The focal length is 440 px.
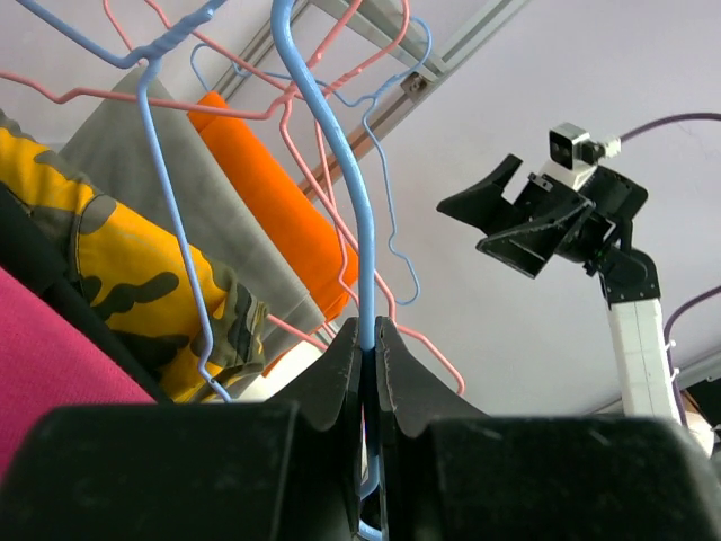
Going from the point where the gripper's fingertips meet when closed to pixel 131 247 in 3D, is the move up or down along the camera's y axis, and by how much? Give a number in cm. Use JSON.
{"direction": "up", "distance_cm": 3.5}

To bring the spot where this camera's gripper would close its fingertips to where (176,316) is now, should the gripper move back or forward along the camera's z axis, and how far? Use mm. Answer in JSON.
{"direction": "forward", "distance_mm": 160}

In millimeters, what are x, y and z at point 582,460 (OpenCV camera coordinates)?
(15, 14, 31)

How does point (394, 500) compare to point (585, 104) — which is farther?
point (585, 104)

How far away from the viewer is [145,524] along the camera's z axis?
0.096 ft

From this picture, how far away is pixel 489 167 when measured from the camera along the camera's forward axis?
31.80 inches

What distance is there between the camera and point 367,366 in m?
0.10

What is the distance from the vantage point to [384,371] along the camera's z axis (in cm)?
9.5

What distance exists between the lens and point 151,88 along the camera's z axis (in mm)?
387

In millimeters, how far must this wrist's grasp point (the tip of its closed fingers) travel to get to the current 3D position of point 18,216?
201

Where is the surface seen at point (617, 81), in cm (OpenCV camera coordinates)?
(41.1, -30.9, 71.1)

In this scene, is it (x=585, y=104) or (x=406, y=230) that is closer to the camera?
(x=585, y=104)

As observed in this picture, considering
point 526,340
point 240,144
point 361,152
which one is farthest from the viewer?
point 526,340

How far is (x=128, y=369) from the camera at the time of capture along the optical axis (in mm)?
249

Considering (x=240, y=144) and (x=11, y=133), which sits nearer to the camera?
(x=11, y=133)

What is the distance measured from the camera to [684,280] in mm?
805

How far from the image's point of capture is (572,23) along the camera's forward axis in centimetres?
70.2

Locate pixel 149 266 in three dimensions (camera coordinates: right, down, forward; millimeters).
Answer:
(-148, -3, 298)

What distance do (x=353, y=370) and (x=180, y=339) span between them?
0.846 ft

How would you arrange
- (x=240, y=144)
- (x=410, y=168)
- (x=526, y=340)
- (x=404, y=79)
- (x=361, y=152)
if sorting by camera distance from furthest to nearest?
(x=526, y=340)
(x=410, y=168)
(x=361, y=152)
(x=404, y=79)
(x=240, y=144)

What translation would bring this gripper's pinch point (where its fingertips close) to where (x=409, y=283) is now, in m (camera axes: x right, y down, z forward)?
(0.092, 0.007, 0.798)

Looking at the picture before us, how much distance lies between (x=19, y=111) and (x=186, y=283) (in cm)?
48.9

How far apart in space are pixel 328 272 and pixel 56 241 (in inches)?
11.18

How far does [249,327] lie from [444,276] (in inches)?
26.39

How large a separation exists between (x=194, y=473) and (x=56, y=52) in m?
0.70

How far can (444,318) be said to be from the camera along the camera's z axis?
0.95 meters

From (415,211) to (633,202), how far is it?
0.42 m
